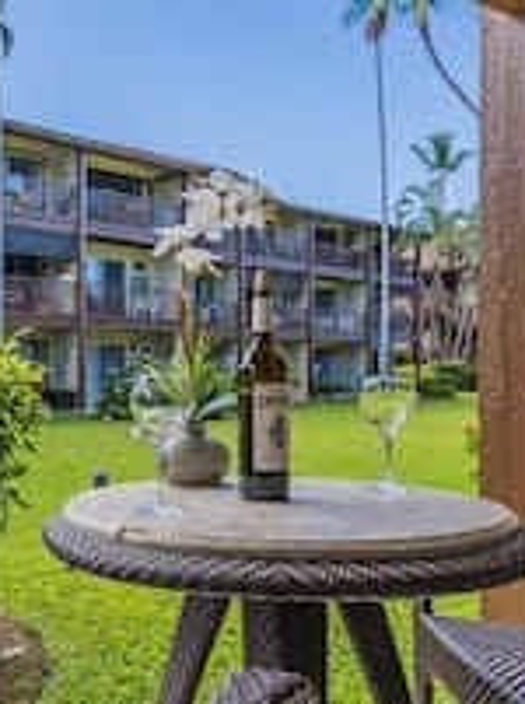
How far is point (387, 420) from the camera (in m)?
1.907
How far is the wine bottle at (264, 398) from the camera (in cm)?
173.9
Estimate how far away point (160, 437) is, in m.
1.925
